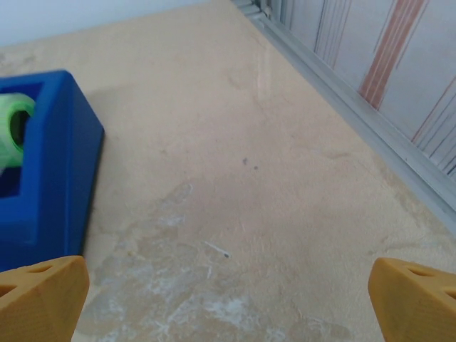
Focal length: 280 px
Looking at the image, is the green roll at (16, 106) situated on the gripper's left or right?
left

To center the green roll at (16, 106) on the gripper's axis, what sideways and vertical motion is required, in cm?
left 12.9 and up 3.0

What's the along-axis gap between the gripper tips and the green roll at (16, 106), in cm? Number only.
9.8

